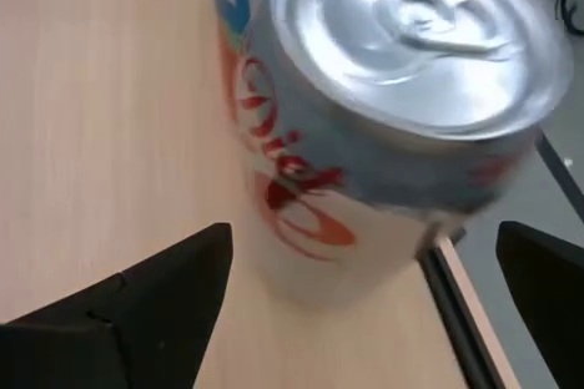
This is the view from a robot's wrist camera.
Straight-line range from the fingertips to the silver Diet Coke can: 5.0 cm.
